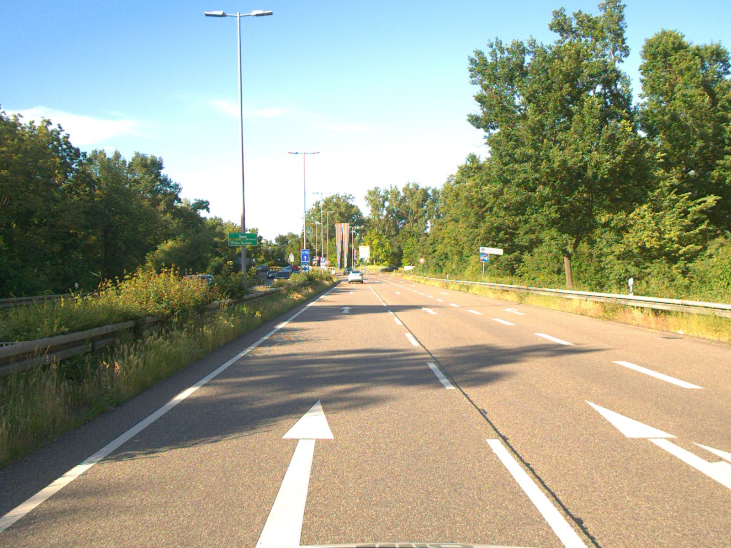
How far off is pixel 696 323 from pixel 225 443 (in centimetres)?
1448

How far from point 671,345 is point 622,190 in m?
18.1

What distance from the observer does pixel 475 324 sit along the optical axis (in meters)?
21.6

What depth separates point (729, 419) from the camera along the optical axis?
770 cm

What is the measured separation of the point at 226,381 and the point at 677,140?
37205mm

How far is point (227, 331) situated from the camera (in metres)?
16.0

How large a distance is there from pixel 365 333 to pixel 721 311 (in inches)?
331

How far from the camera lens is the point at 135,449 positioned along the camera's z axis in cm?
635

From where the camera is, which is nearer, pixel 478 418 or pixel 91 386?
pixel 478 418

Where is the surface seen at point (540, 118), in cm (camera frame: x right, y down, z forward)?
(727, -618, 3050)

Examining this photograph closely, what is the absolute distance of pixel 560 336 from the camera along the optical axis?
17.8 metres

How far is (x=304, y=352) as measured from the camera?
13.9 m

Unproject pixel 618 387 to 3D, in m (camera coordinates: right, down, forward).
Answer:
(3.39, 1.46, 9.83)

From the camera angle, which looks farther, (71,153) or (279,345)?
(71,153)

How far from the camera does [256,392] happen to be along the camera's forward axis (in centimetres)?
934

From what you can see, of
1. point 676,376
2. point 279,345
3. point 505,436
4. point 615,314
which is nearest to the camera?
point 505,436

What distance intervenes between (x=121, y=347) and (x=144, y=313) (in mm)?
1506

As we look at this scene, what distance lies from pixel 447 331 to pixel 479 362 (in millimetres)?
6558

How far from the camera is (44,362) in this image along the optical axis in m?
8.19

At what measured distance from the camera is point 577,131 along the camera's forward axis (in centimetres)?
3041

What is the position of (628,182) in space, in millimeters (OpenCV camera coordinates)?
(11506, -3818, 32108)

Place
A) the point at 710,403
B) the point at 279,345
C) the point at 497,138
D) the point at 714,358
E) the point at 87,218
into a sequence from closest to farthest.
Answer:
the point at 710,403, the point at 714,358, the point at 279,345, the point at 497,138, the point at 87,218

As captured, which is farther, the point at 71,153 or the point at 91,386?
the point at 71,153
